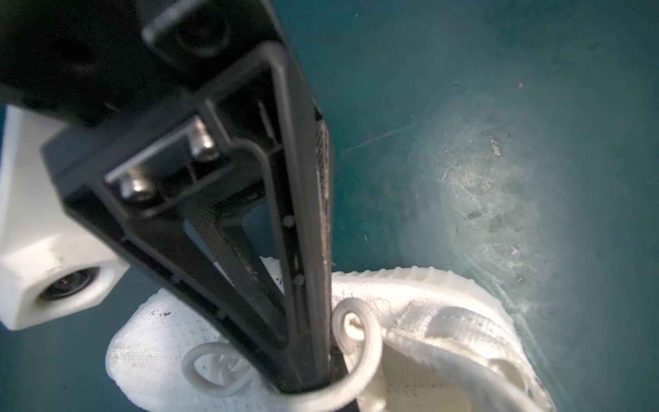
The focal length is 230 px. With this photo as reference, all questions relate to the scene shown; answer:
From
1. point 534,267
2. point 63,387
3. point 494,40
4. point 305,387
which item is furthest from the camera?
point 63,387

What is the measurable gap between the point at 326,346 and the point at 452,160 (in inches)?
5.50

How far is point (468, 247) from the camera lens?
0.15 metres

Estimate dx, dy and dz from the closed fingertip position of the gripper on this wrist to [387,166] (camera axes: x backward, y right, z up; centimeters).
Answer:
(-6.8, 4.5, 8.7)

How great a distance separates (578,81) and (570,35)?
1.20 inches

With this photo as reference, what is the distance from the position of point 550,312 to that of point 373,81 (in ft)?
0.58

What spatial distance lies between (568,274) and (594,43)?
138 millimetres

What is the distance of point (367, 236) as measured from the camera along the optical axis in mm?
158

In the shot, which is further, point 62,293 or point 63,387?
point 63,387

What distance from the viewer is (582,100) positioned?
14.4cm

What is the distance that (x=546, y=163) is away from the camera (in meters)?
0.14

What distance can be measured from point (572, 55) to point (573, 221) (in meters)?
0.10

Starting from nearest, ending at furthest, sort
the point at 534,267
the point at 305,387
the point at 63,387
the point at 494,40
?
the point at 305,387
the point at 534,267
the point at 494,40
the point at 63,387

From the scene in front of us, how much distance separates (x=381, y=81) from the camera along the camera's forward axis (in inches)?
6.74

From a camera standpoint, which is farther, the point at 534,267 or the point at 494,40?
the point at 494,40

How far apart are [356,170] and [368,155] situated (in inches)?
0.52

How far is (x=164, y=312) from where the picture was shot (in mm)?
148

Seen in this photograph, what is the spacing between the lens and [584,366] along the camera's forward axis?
0.415ft

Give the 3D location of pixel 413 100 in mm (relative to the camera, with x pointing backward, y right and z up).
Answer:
(-165, 63, 81)

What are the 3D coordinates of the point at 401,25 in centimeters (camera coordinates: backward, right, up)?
(-17.4, 5.8, 13.8)

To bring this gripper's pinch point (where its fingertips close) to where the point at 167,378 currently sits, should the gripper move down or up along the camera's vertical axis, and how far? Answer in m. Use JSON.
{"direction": "down", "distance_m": 0.037}

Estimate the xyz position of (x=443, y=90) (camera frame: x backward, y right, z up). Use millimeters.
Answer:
(-162, 83, 87)

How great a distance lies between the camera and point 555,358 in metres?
0.13

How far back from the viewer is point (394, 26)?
0.17 metres

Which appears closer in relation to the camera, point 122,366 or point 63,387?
point 122,366

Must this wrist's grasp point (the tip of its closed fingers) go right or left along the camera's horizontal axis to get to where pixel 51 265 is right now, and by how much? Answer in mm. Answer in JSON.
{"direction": "left", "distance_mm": 91}

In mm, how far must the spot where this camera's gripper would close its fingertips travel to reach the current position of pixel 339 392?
25
